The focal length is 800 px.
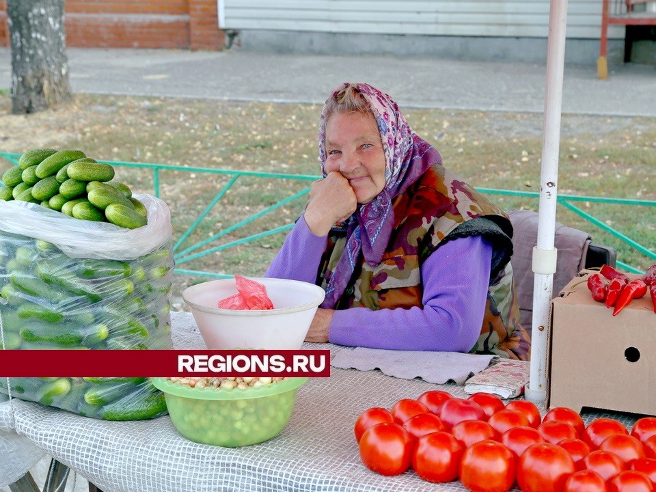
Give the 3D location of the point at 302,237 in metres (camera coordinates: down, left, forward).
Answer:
(-0.03, 0.08, 2.63)

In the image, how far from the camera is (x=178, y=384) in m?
1.60

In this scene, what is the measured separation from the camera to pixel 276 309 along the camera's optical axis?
1.76 meters

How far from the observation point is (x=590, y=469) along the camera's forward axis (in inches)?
54.5

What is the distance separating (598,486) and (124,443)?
3.11ft

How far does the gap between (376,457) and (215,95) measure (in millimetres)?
10641

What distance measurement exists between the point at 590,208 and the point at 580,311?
243 inches

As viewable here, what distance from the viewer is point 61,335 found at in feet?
5.61

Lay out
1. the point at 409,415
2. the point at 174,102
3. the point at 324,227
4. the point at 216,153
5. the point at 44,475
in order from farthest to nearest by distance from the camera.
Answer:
the point at 174,102, the point at 216,153, the point at 44,475, the point at 324,227, the point at 409,415

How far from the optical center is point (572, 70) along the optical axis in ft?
40.9

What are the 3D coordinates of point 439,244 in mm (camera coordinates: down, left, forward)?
(-3, -335, 2402)

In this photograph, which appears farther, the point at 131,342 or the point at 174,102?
the point at 174,102

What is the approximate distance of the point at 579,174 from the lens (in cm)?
815

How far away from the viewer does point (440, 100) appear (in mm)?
10945

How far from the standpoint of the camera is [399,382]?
2031mm

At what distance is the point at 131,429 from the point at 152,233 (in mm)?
430

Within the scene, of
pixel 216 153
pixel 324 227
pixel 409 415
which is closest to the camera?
pixel 409 415

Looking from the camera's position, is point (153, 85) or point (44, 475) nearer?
point (44, 475)

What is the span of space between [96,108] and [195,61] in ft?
11.3

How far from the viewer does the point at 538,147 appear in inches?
357

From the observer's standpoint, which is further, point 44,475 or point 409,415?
point 44,475

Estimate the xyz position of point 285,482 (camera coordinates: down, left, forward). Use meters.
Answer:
(0.46, 0.08, 1.55)

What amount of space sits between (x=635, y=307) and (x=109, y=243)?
113 centimetres
